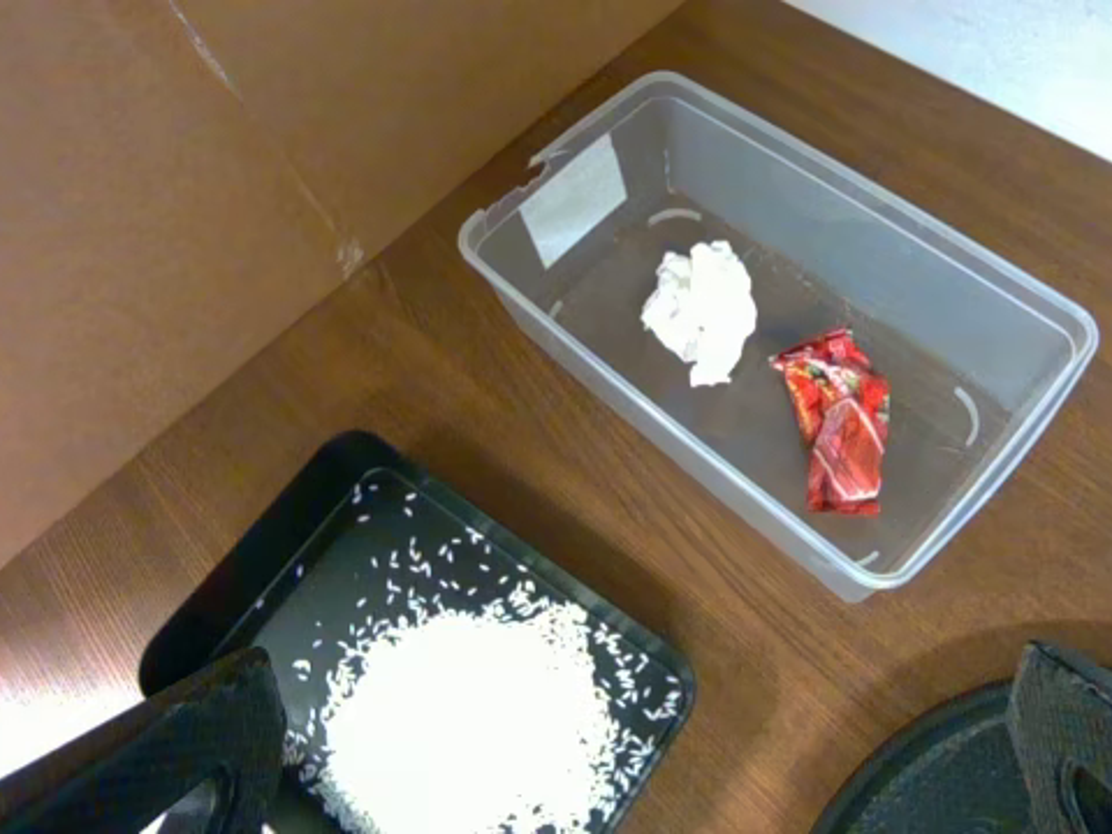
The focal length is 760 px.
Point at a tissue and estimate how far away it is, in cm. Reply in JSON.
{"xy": [700, 306], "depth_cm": 48.4}
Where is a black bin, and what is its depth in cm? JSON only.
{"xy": [306, 501], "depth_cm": 45.1}
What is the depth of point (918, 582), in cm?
42.2
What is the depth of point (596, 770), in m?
0.391
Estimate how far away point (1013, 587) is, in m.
0.415
